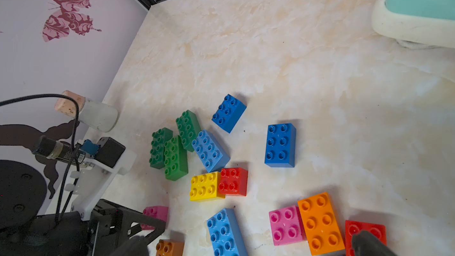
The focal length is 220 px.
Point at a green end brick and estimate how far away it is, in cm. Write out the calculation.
Location: (176, 155)
Opposite edges: (175, 136), (176, 179)
Apparent span = sqrt((176 - 175)^2 + (179 - 136)^2) = 43 px
Real span ≈ 6.9 cm
Depth = focal length * real span / apparent span = 220 * 6.9 / 43 = 35.3 cm
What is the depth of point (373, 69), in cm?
26.6
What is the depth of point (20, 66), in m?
0.569
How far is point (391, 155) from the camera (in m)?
0.220
